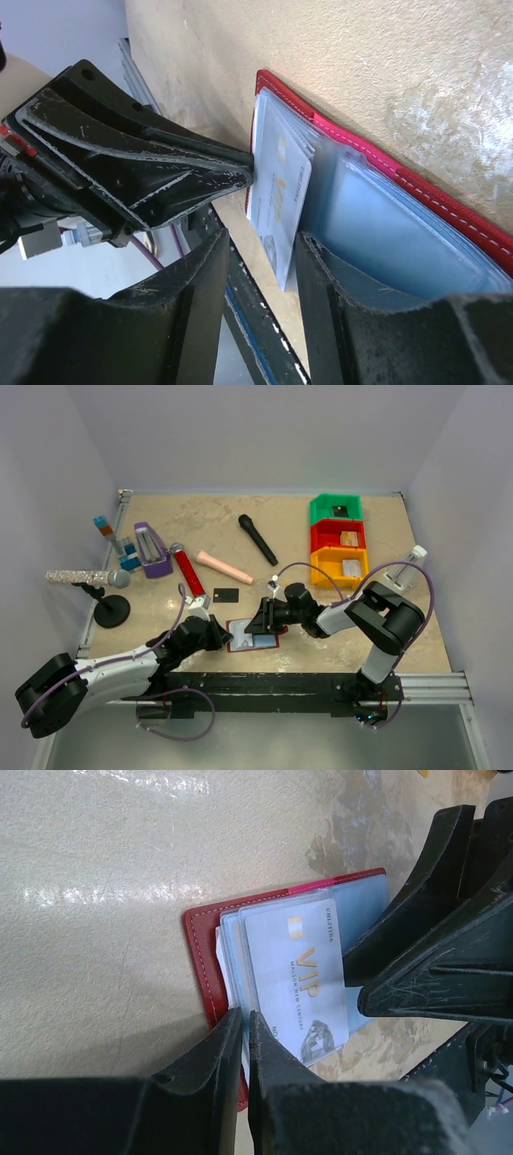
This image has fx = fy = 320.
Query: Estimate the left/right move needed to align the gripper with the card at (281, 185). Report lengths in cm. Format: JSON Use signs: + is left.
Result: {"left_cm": -1.0}
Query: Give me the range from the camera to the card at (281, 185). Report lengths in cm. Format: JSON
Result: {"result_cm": 14.9}
